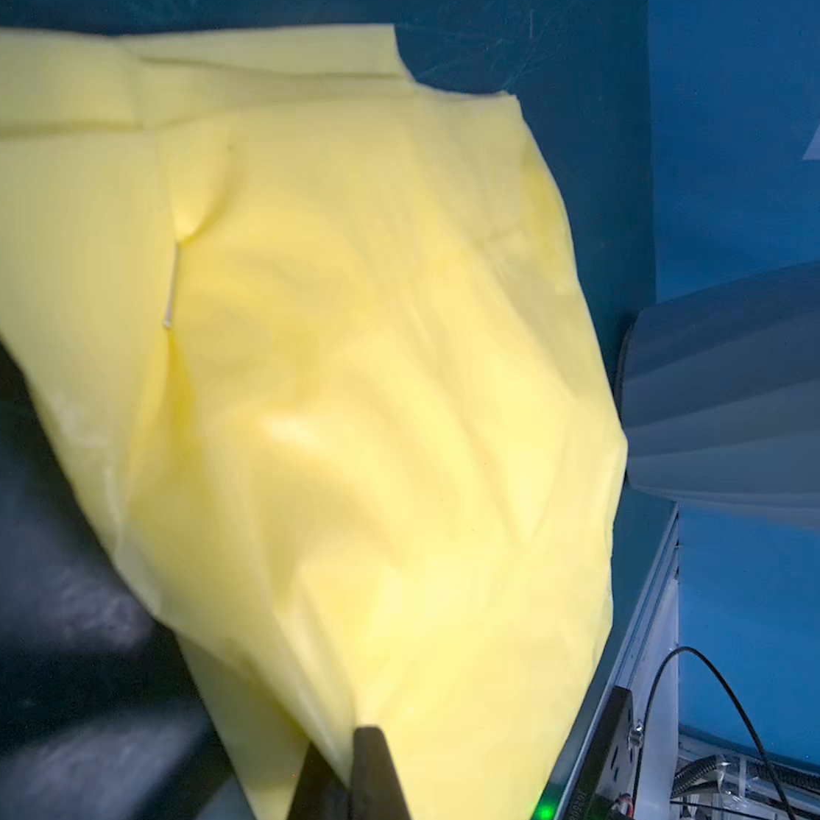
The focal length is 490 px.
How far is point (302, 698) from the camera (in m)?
0.085
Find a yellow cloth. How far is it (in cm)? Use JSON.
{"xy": [256, 242], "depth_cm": 8.0}
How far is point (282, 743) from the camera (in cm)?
9.3
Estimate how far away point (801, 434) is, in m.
0.212
